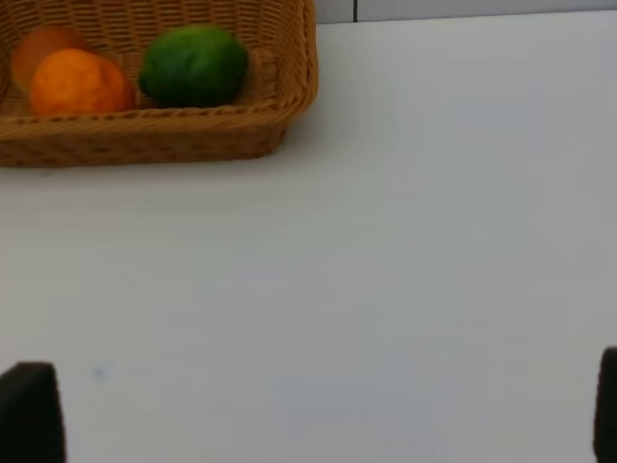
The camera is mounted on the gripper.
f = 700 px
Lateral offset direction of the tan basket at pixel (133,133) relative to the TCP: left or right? left
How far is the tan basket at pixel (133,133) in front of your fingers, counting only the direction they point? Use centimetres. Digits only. 37.7
